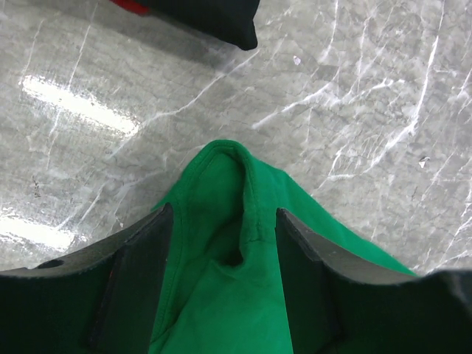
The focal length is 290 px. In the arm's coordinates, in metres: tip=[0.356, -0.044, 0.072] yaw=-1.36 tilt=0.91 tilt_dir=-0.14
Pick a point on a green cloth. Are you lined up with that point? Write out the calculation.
Green cloth: pixel (222, 305)
Spot straight below the gripper: (194, 200)
Offset right in the image ≈ 0.024 m
Offset up in the image ≈ -0.081 m
Image right, in the arm's axes = (cos(yaw), sin(yaw)) = (cos(-1.36), sin(-1.36)) = (0.209, -0.978)
Image up, in the arm's axes = (-sin(yaw), cos(yaw)) = (0.978, 0.209)
Move = offset right × image right + offset up × image up = 0.024 × (0.209, -0.978) + (-0.081) × (0.978, 0.209) = (-0.074, -0.040) m
New position = tip + move = (0.356, -0.044) + (-0.074, -0.040) = (0.282, -0.084) m
Length of the move = √((-0.074)² + (-0.040)²) = 0.084 m
Lined up (within 0.02 m)? 0.084 ≥ 0.02, so no
